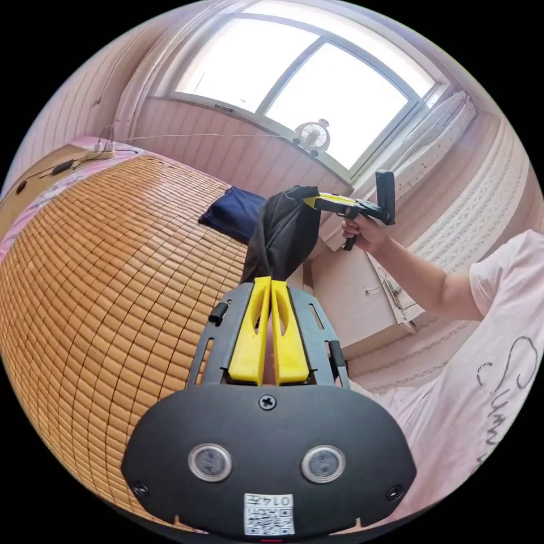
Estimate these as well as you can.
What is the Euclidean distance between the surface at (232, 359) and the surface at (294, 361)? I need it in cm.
Roughly 2.8 cm in a straight line.

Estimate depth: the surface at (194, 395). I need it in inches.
The surface at (194, 395) sits about 1.7 in away.

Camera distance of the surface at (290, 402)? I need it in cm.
4.5 cm from the camera.

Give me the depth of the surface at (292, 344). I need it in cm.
I'd say 7.2 cm.

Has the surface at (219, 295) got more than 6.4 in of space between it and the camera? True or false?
true

